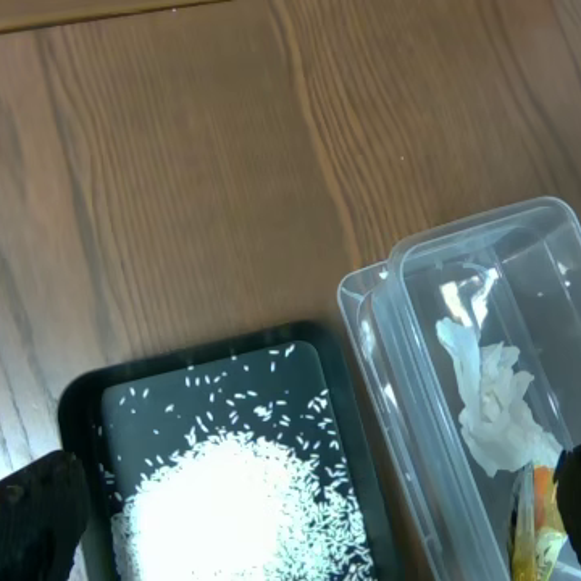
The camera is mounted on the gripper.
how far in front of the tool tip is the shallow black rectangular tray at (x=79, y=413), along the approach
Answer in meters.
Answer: 0.214
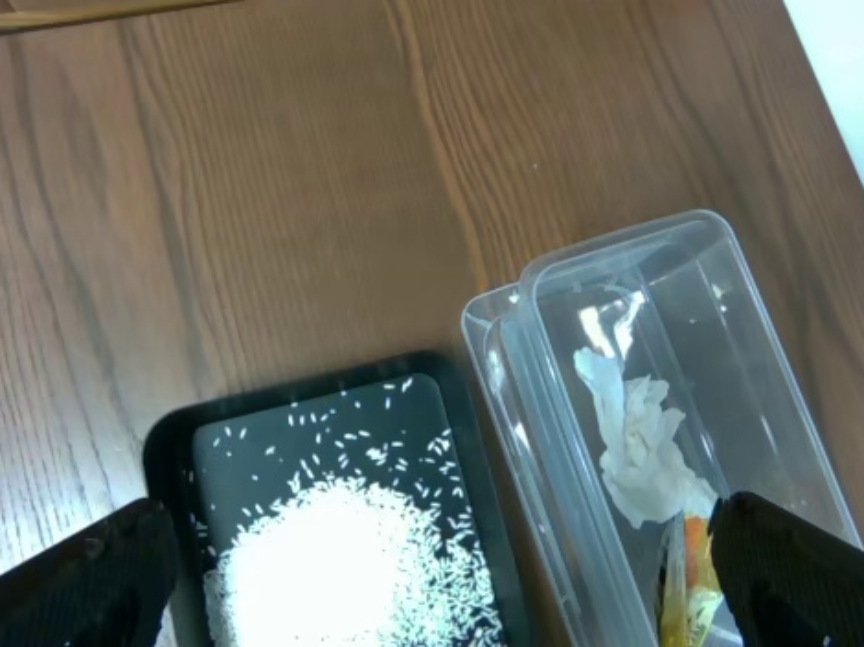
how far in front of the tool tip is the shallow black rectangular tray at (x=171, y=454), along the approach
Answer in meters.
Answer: 0.213
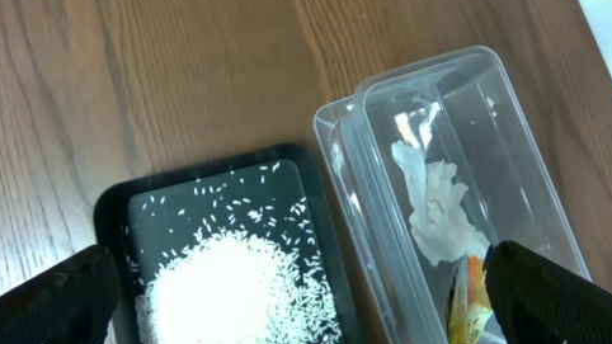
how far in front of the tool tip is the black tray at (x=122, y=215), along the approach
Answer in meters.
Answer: 0.215
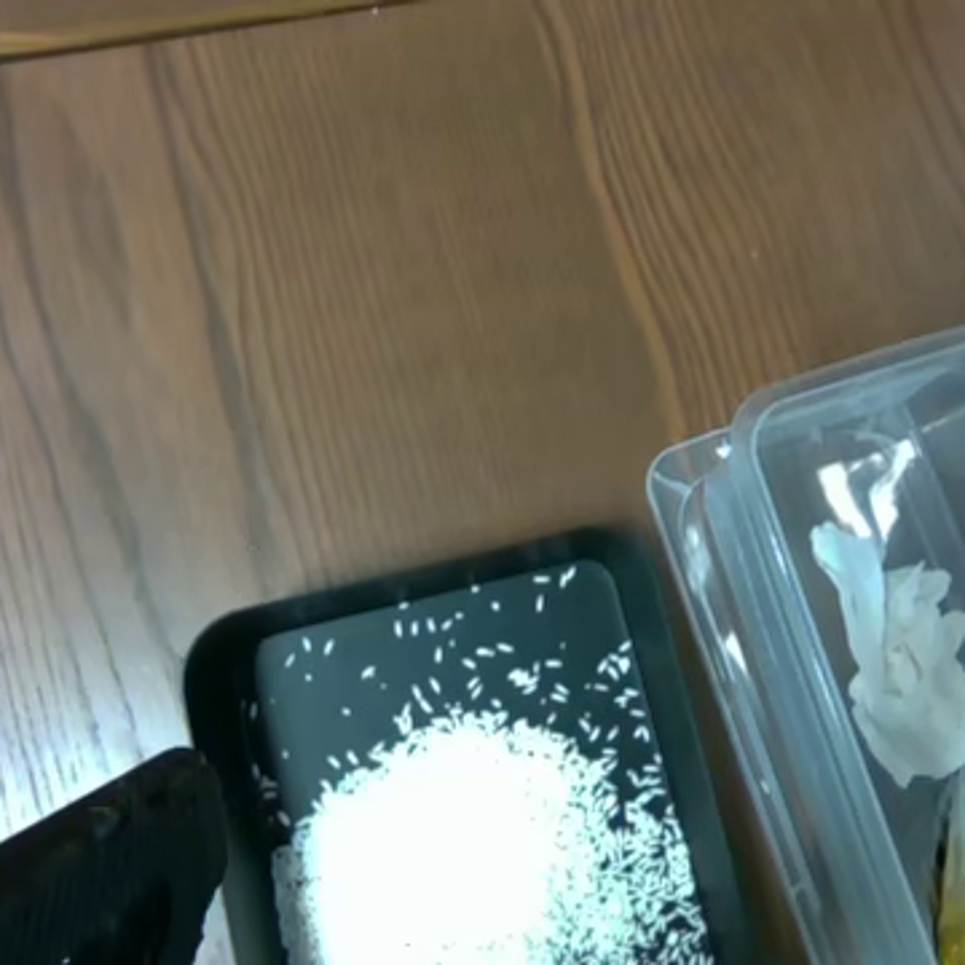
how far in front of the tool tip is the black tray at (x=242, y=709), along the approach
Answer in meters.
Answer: 0.212
